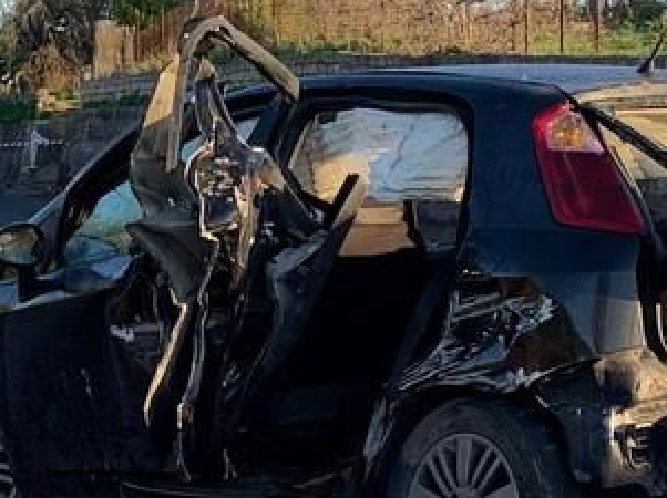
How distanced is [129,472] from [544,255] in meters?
1.83

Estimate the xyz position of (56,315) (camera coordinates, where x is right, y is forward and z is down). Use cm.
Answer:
(-99, 639, 24)

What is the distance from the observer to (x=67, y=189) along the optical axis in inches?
266

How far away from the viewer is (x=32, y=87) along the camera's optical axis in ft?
192

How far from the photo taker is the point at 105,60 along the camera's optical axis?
1829 inches

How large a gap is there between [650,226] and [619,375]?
1.43 ft

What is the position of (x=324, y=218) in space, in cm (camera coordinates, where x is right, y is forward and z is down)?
(-3, 569, -10)

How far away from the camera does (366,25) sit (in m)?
32.8

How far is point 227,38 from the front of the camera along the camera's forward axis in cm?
594

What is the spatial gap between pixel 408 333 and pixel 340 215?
1.42 ft

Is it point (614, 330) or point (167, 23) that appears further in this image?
point (167, 23)

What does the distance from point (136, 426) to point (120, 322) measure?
36 centimetres

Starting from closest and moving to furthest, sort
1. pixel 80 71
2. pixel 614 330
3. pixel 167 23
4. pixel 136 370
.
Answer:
pixel 614 330, pixel 136 370, pixel 167 23, pixel 80 71

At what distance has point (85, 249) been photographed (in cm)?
662

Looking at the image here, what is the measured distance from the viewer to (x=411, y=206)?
575 centimetres

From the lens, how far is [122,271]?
6.21 meters

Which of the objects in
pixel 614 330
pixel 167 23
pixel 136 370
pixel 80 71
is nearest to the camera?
pixel 614 330

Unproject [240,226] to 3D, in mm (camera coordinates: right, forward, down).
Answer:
(-295, 5660, -70)

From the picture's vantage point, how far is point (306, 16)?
34.6 metres

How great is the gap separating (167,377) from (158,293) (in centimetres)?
30

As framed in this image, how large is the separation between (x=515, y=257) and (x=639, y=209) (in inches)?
15.2

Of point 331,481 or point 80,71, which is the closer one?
point 331,481

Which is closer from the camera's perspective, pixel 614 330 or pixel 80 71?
pixel 614 330
